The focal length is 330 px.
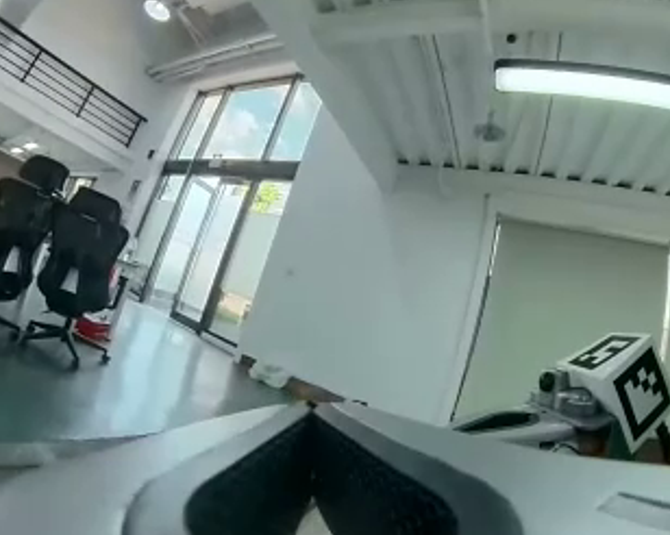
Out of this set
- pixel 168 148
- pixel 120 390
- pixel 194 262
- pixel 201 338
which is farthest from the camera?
pixel 168 148

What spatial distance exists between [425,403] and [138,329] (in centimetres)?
314.3

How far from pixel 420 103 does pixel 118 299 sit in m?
2.704

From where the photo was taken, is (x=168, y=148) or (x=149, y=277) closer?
(x=149, y=277)

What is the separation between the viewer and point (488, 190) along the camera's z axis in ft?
9.903

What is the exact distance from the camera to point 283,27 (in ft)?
5.353

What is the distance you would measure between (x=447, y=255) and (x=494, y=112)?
1.498m

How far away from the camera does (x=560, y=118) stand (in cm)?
199.4

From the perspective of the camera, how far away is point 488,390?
2.806 meters

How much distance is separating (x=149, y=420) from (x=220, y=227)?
12.129 feet

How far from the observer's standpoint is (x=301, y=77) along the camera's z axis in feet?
16.461

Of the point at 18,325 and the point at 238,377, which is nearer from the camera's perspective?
the point at 18,325

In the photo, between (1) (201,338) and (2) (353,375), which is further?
(1) (201,338)

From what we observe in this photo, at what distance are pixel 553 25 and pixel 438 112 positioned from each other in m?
1.210

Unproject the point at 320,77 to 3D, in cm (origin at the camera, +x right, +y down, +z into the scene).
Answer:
(-8.3, -128.8, 202.5)

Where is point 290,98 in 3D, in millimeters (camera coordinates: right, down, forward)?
(-707, -2762, 4961)

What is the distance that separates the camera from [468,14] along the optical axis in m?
1.316

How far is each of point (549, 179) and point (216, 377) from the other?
11.885ft

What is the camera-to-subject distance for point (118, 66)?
5329mm

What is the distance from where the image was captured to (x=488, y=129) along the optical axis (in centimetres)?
187.7

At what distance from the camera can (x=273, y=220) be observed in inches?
176.86

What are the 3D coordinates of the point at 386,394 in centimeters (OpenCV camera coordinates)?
(48.6, 119.9, 301.0)

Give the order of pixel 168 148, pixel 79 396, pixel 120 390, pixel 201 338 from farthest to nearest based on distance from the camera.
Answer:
pixel 168 148
pixel 201 338
pixel 120 390
pixel 79 396
